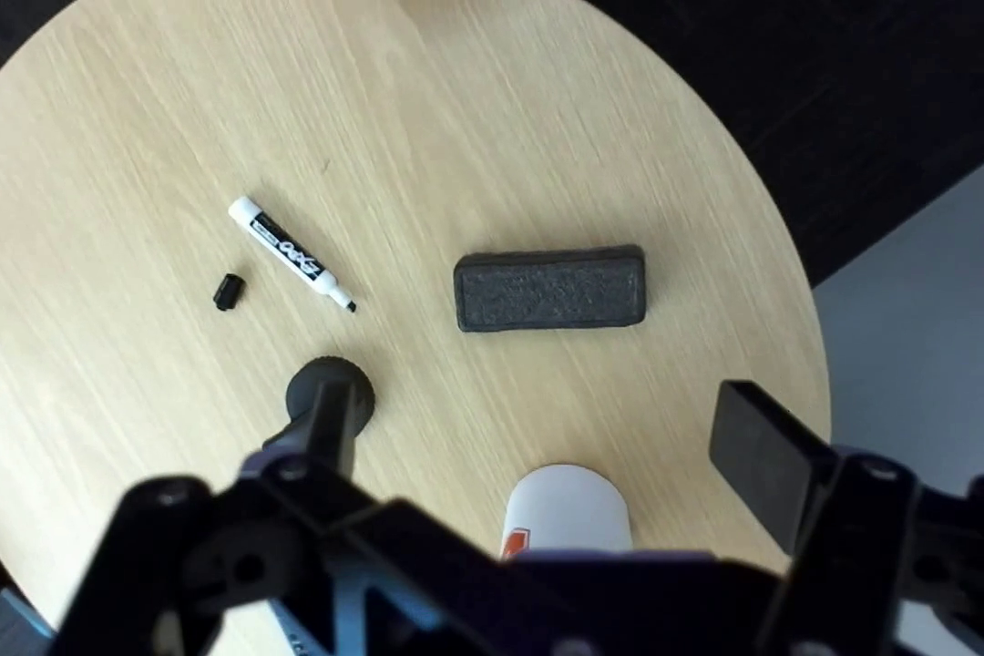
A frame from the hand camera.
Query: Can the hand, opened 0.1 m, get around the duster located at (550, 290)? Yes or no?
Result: Yes
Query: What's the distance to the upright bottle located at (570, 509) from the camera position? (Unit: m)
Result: About 0.450 m
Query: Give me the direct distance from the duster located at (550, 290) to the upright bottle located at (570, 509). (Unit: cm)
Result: About 14.9 cm
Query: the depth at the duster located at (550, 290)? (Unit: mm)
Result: About 442 mm
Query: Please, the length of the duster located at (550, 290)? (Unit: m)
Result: About 0.123 m
